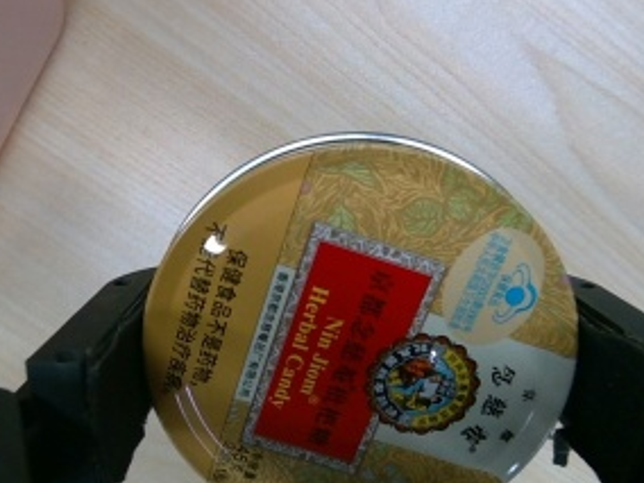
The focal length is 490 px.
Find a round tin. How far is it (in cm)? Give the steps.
Pixel: (359, 311)
Endpoints: (143, 333), (574, 333)
Apparent span = 574 - 143 = 431 px
Physical span ~ 6.2 cm
Depth = focal length * physical span / apparent span = 490 * 6.2 / 431 = 7.0 cm
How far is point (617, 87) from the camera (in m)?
0.17
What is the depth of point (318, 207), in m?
0.07
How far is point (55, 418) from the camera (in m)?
0.06
